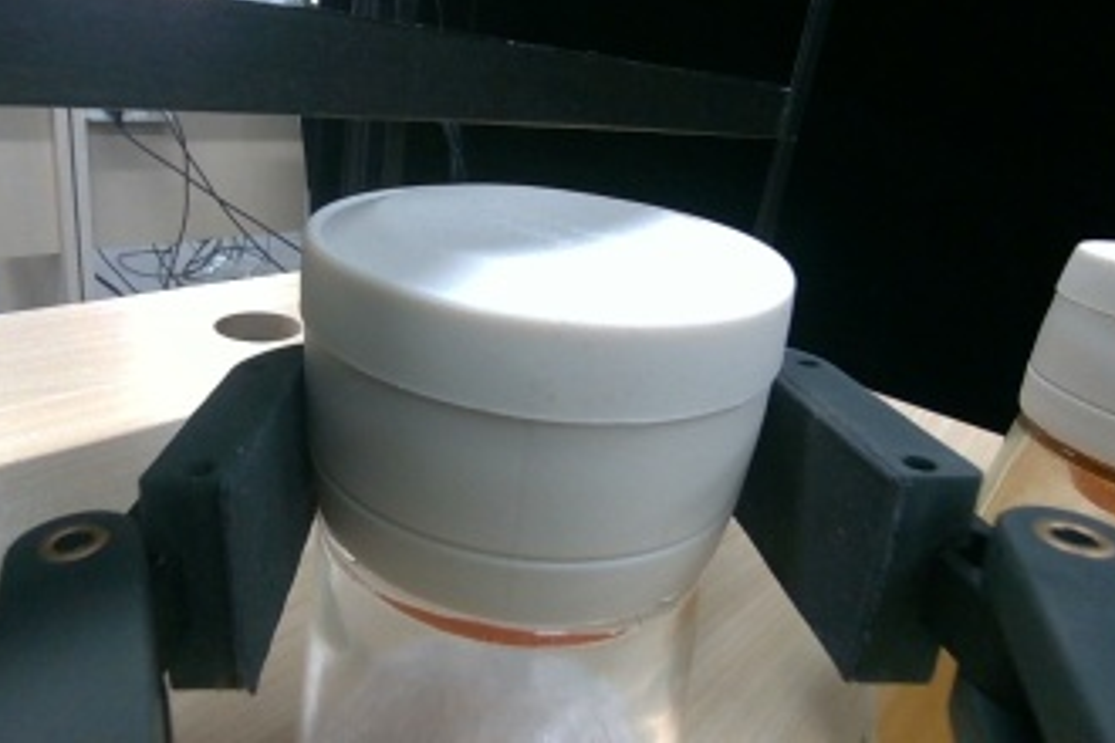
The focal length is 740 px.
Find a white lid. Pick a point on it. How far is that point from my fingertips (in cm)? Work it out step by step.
Where the fingertips would meet: at (528, 387), depth ≈ 11.4 cm
White lid: at (1099, 396), depth ≈ 16.5 cm
Forward = object depth - fingertip depth = 16.5 - 11.4 = 5.1 cm
Right of the fingertips ≈ 13.4 cm
Down from the fingertips ≈ 0.6 cm
Total distance = sqrt(forward^2 + right^2 + down^2) = sqrt(5.1^2 + 13.4^2 + 0.6^2) = 14.4 cm
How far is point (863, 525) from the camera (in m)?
0.078
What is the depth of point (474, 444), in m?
0.074
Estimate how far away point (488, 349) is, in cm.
7.0
